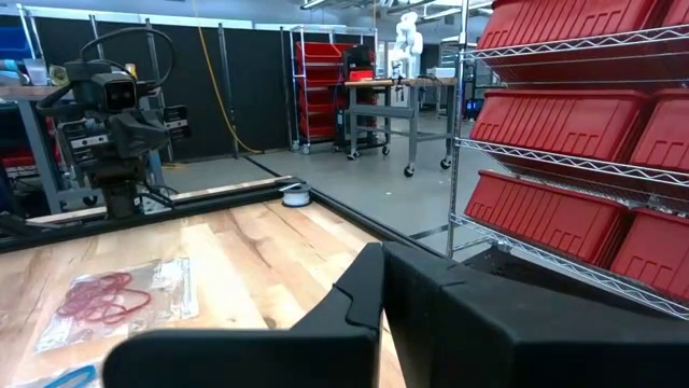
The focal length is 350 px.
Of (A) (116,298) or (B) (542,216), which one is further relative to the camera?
(B) (542,216)

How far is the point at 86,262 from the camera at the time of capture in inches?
20.43

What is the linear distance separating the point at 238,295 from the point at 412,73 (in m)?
3.53

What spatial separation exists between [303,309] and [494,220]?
119.7 cm

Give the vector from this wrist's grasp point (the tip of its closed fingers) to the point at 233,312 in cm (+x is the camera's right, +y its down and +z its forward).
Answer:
(-14.0, 11.3, 28.7)

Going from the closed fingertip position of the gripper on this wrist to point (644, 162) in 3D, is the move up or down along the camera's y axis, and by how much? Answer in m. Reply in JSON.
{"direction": "up", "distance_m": 0.109}

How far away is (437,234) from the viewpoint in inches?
91.36

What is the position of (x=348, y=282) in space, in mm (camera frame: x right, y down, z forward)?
(0, 18, 75)

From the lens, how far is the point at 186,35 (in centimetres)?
433.9

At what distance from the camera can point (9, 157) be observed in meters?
2.43

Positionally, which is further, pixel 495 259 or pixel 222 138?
pixel 222 138

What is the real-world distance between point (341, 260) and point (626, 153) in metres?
0.97

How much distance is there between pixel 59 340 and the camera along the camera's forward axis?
1.174 feet

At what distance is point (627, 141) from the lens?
38.86 inches

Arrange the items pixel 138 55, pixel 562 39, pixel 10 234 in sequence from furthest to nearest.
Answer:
pixel 138 55 → pixel 562 39 → pixel 10 234

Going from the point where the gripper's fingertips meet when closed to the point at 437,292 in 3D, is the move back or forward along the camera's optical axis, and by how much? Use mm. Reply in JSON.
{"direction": "back", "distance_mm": 45}

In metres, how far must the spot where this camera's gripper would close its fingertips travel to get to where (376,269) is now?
0.03

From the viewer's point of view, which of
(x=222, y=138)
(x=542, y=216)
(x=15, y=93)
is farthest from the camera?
(x=222, y=138)

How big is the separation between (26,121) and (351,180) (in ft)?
8.29

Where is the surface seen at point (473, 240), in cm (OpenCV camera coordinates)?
(61.9, 21.7, 170.5)

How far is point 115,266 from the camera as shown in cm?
50.6

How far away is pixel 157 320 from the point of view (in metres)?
0.38

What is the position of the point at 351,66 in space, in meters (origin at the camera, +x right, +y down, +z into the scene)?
(0.066, -1.778, 4.761)

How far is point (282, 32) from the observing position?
479.7 cm

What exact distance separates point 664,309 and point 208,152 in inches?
188.82

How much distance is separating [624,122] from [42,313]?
1328 mm

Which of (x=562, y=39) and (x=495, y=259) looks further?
(x=562, y=39)
